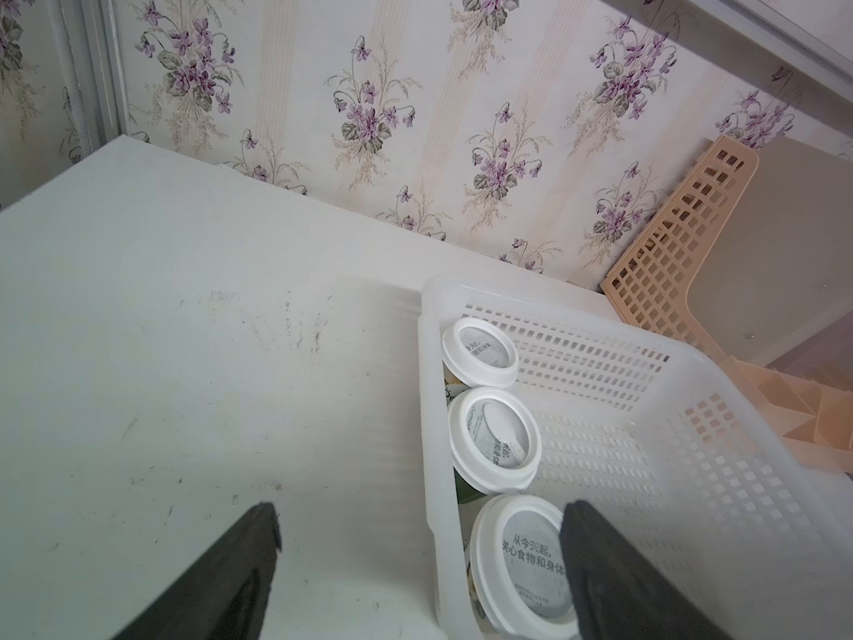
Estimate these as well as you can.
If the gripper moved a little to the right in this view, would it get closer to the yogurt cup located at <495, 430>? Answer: yes
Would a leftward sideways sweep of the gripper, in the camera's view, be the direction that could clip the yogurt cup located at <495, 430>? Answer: no
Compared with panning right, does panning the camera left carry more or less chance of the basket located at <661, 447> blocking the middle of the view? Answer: less
